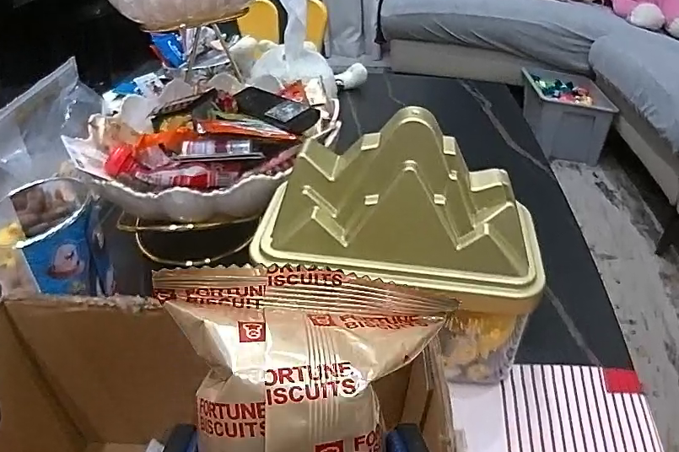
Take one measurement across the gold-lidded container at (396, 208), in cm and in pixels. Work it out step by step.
True size ~ 19.2 cm
Opposite edges: (297, 158), (537, 304)
Size in the image = sqrt((537 - 297)**2 + (304 - 158)**2) = 281 px
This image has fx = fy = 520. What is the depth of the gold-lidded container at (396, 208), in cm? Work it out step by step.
Depth = focal length * true size / size in the image = 520 * 19.2 / 281 = 35.5 cm
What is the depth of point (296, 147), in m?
0.471
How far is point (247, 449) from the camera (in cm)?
9.6
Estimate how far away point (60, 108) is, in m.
0.565
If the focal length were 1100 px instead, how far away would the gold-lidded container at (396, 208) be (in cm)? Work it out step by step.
Depth = focal length * true size / size in the image = 1100 * 19.2 / 281 = 75.2 cm
